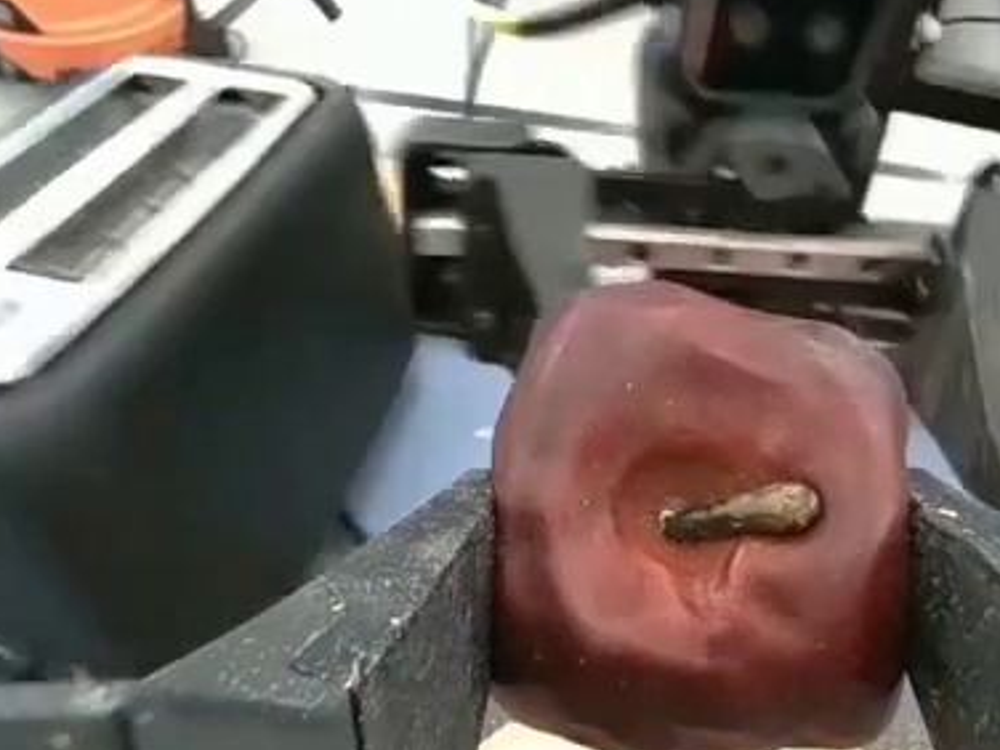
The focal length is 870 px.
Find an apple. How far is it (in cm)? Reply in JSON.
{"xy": [700, 546], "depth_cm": 9.0}
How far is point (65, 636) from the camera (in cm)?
29.2
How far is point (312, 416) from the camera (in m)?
0.348
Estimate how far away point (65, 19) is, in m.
2.044
